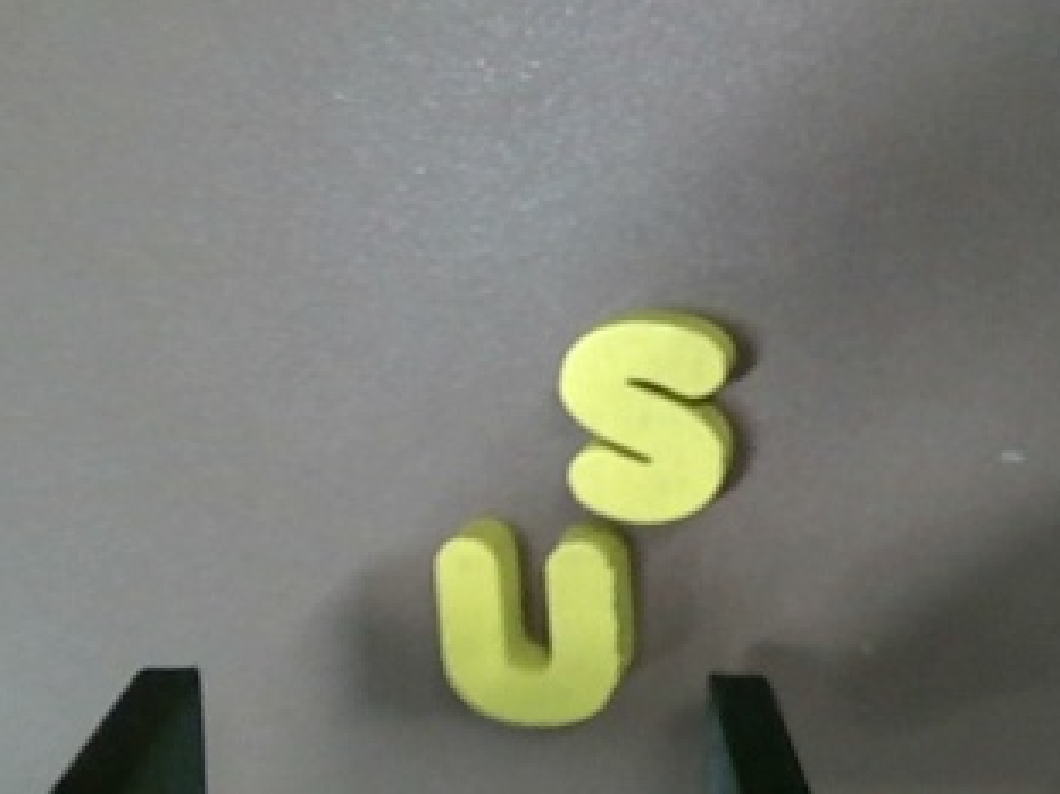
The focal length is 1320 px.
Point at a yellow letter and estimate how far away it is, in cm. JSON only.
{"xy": [526, 686], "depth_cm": 16.6}
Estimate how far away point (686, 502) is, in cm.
15.9
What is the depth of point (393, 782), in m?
0.18
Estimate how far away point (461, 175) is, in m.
0.17
